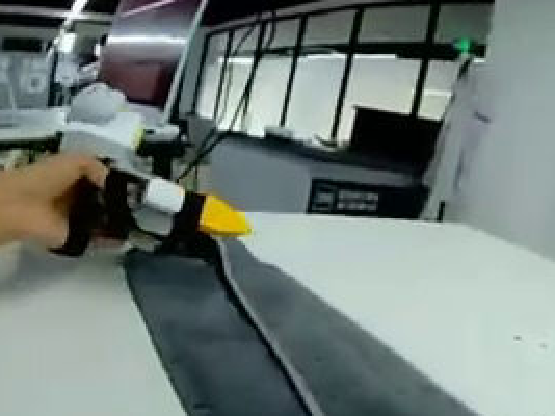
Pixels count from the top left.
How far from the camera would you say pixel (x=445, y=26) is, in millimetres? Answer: Around 3643 mm
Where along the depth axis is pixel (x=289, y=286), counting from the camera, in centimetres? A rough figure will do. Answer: Around 44 cm
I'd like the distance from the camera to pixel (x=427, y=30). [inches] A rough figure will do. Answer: Around 150 in
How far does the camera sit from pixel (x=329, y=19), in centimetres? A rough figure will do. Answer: Around 496 cm
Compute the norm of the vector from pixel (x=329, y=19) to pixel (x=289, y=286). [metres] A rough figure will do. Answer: Around 5.14 m
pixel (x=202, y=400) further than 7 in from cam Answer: Yes
